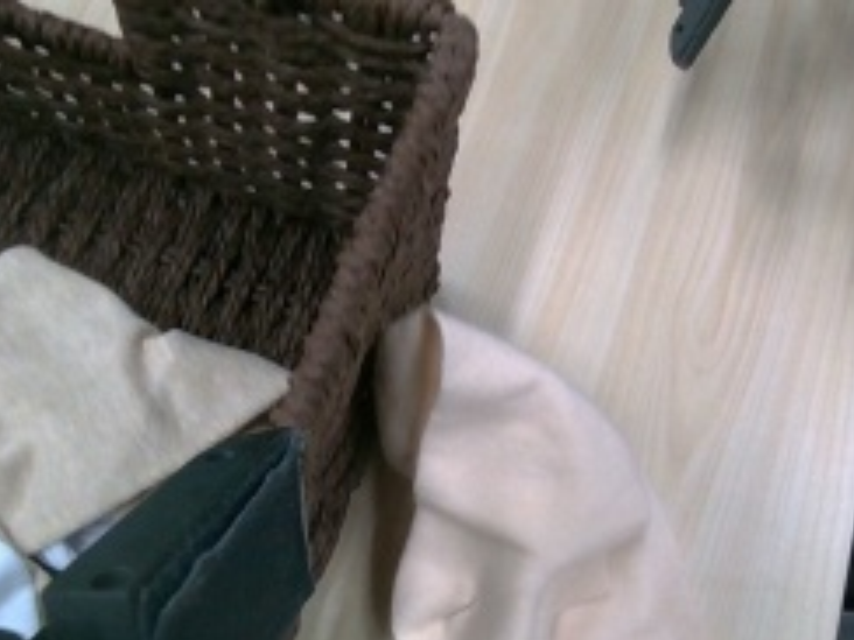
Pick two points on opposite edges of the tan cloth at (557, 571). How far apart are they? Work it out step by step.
True size ≈ 10.0 cm
Edge pixels: (392, 629), (670, 533)
Apparent size = √((670 - 392)² + (629 - 533)²) = 294 px
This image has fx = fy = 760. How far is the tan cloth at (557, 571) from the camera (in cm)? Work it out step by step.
Depth = focal length · true size / apparent size = 760 · 10.0 / 294 = 25.9 cm
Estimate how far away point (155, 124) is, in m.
0.236
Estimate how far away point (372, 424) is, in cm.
24.5
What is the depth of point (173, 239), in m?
0.263
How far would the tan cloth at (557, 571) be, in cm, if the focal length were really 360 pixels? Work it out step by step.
Depth = focal length · true size / apparent size = 360 · 10.0 / 294 = 12.2 cm
